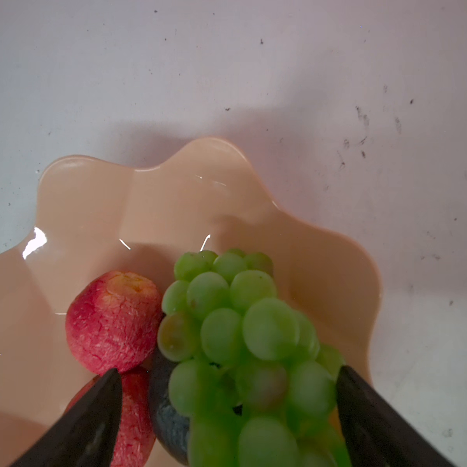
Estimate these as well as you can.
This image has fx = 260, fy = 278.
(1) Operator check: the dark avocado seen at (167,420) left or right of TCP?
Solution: left
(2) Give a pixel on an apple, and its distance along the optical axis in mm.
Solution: (113,321), 145 millimetres
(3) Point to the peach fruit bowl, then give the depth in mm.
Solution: (108,210), 174 millimetres
